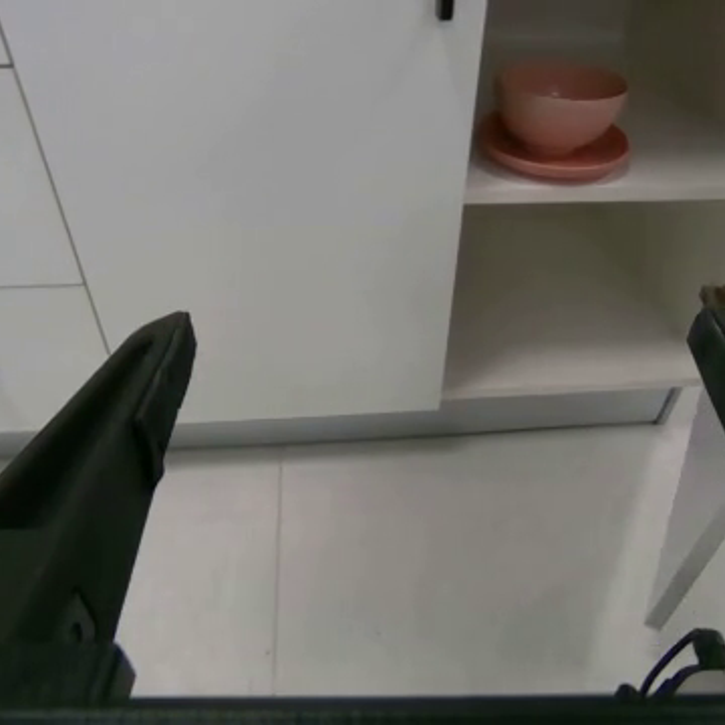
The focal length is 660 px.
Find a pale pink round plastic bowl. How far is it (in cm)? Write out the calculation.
Location: (544, 113)
Edges: (500, 109), (621, 109)
Apparent size = 621 − 500 = 121 px
Physical size ≈ 12.4 cm
Distance from the camera = focal length × physical size ÷ apparent size = 660 × 12.4 ÷ 121 = 67.6 cm
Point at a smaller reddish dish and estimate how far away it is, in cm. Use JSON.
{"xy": [593, 162], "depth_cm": 69.6}
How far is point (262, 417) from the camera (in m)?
0.80
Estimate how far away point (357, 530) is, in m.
0.83
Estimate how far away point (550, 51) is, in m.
1.02
